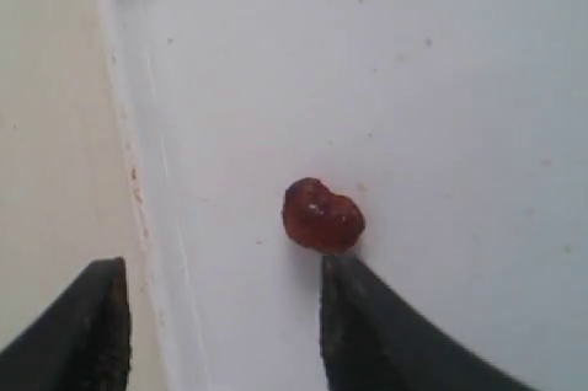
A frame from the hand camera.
Q1. Give the distance from the end effector fingertips to the tray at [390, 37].
A1. 0.101 m

Q2. how far forward along the gripper's pointing direction is the wrinkled reddish-brown date relative to the finger tips
A2. 0.055 m

Q3. How far sideways must you move the gripper to be aligned with the wrinkled reddish-brown date?
A3. right 0.029 m

